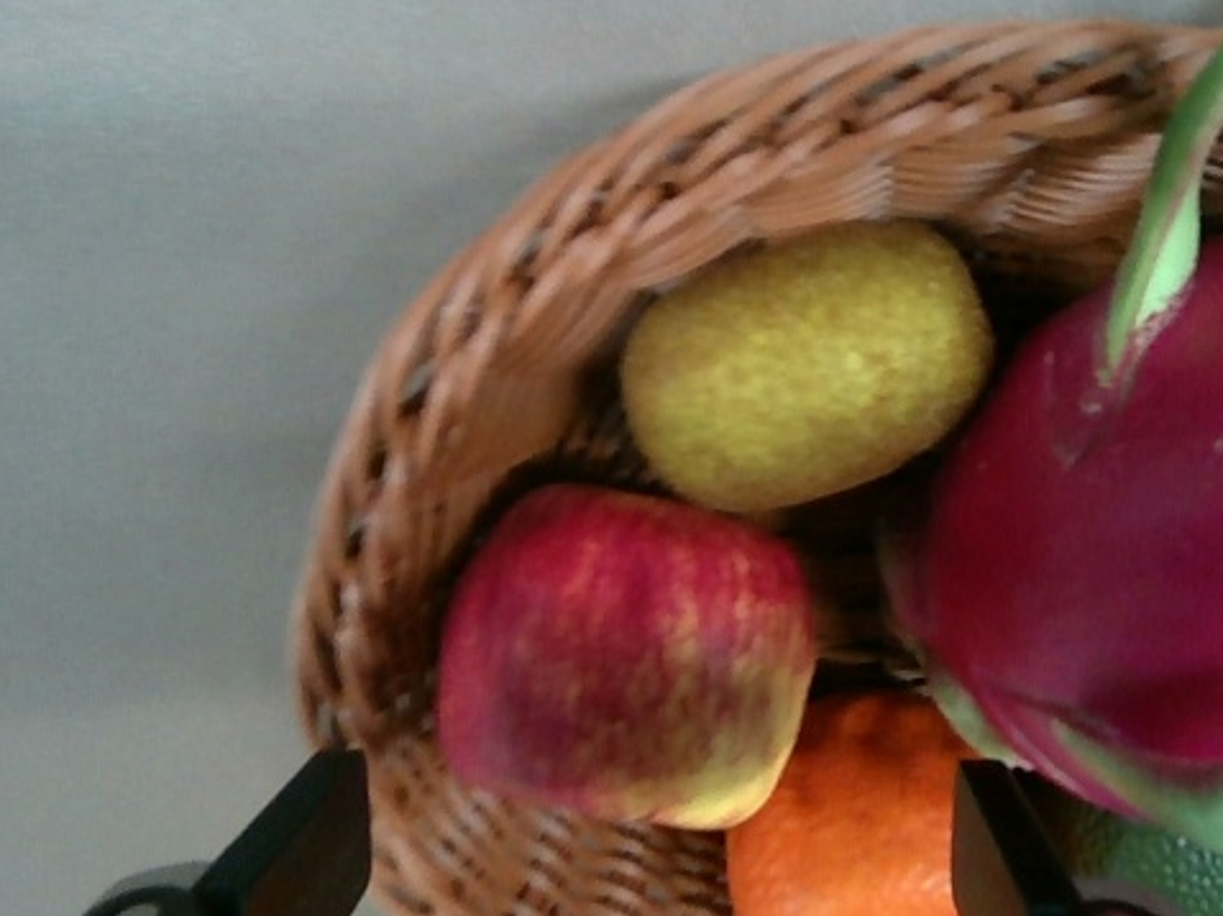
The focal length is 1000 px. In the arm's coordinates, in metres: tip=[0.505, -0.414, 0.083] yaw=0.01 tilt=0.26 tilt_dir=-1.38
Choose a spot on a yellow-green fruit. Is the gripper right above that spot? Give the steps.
Yellow-green fruit: pixel (809, 359)
Spot straight below the gripper: (662, 802)
Gap right in the image ≈ 0.026 m
Gap up in the image ≈ 0.073 m
Image right, in the arm's axes = (cos(yaw), sin(yaw)) = (cos(0.01), sin(0.01)) = (1.000, 0.010)
Image up, in the arm's axes = (-sin(yaw), cos(yaw)) = (-0.010, 1.000)
Move = gap right * image right + gap up * image up = 0.026 * (1.000, 0.010) + 0.073 * (-0.010, 1.000) = (0.025, 0.073) m
Goal = tip + move = (0.505, -0.414) + (0.025, 0.073) = (0.530, -0.341) m
Length of the move = sqrt(0.025^2 + 0.073^2) = 0.077 m
Lined up (within 0.02 m)? 0.077 >= 0.02, so no
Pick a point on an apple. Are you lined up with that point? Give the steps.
Apple: pixel (628, 653)
Spot straight below the gripper: (662, 802)
Gap right in the image ≈ -0.005 m
Gap up in the image ≈ 0.024 m
Image right, in the arm's axes = (cos(yaw), sin(yaw)) = (cos(0.01), sin(0.01)) = (1.000, 0.010)
Image up, in the arm's axes = (-sin(yaw), cos(yaw)) = (-0.010, 1.000)
Move = gap right * image right + gap up * image up = -0.005 * (1.000, 0.010) + 0.024 * (-0.010, 1.000) = (-0.005, 0.024) m
Goal = tip + move = (0.505, -0.414) + (-0.005, 0.024) = (0.500, -0.390) m
Length of the move = sqrt((-0.005)^2 + 0.024^2) = 0.025 m
Lined up (within 0.02 m)? 0.025 >= 0.02, so no
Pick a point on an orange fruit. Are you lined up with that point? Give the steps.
Orange fruit: pixel (855, 901)
Spot straight below the gripper: (662, 802)
Gap right in the image ≈ 0.037 m
Gap up in the image ≈ -0.038 m
Image right, in the arm's axes = (cos(yaw), sin(yaw)) = (cos(0.01), sin(0.01)) = (1.000, 0.010)
Image up, in the arm's axes = (-sin(yaw), cos(yaw)) = (-0.010, 1.000)
Move = gap right * image right + gap up * image up = 0.037 * (1.000, 0.010) + (-0.038) * (-0.010, 1.000) = (0.037, -0.038) m
Goal = tip + move = (0.505, -0.414) + (0.037, -0.038) = (0.542, -0.452) m
Length of the move = sqrt(0.037^2 + (-0.038)^2) = 0.053 m
Lined up (within 0.02 m)? 0.053 >= 0.02, so no
